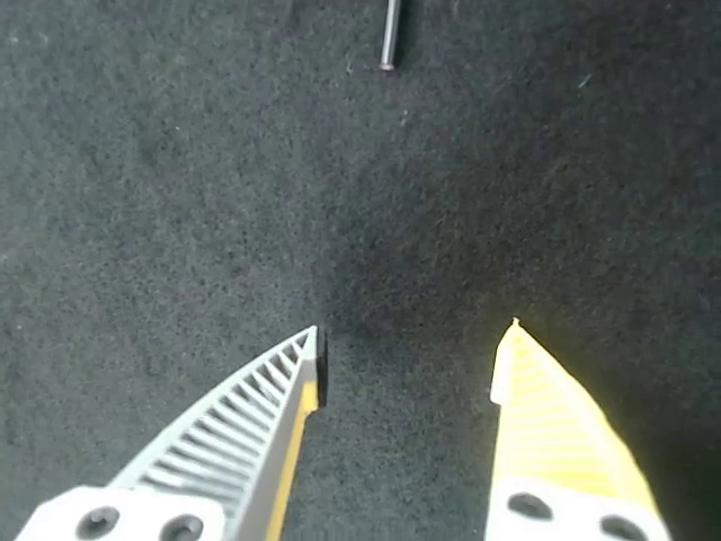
Prompt: How far is pixel 692,130 from me, looking through this camera? Answer in inches. Tell me briefly.
Response: The camera is separated from pixel 692,130 by 4.2 inches.

Prompt: For this image, determine the depth of pixel 580,419. Answer in inches. Tell me briefly.
Response: The image puts pixel 580,419 at a depth of 3.5 inches.

Prompt: depth of pixel 153,60
Answer in inches. Tell me briefly.
Response: Measured from the camera, pixel 153,60 is 5.0 inches away.

Prompt: From the camera, how far is pixel 372,364? Answer in inches. Use a full sentence.
Response: From where the picture was taken, pixel 372,364 is about 5.1 inches away.

Prompt: Depth estimate for pixel 273,435, please. Answer in inches. Tell me briefly.
Response: Pixel 273,435 has a depth from the camera of 3.5 inches.

